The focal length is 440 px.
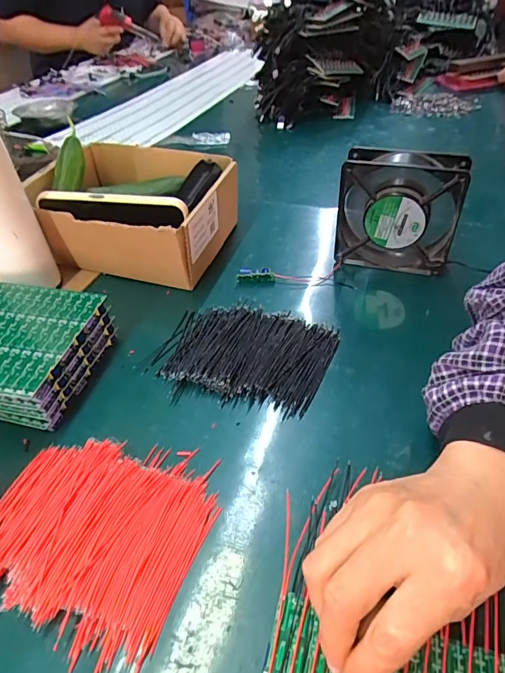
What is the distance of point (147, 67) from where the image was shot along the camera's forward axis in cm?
124.5

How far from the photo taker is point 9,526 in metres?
0.303

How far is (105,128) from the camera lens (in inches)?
35.40

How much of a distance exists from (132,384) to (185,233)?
0.160 meters

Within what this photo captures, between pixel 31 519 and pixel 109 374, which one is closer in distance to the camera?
pixel 31 519

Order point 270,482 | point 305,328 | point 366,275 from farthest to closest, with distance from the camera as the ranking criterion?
point 366,275
point 305,328
point 270,482

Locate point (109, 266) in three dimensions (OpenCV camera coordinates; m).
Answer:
(-0.165, -0.081, 0.510)

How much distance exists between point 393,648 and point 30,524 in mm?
238

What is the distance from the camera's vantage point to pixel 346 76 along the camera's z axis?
2.991 ft

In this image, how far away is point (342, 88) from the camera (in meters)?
0.926

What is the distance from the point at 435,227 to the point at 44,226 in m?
0.471

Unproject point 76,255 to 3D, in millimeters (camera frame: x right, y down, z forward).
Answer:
(-204, -94, 512)

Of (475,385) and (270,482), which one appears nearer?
(475,385)

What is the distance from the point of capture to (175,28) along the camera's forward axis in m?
1.340

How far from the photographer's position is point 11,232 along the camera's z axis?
17.04 inches

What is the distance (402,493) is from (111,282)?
15.99 inches

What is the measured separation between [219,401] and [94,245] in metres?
0.238

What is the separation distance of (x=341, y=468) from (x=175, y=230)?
27.0 centimetres

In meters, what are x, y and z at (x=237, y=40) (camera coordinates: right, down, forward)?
(-0.048, -0.950, 1.432)

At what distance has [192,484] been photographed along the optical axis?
0.324 meters

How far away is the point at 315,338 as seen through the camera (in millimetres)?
423

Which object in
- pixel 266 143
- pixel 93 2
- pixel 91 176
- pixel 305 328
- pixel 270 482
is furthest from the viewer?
pixel 93 2

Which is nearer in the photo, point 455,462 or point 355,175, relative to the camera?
point 455,462
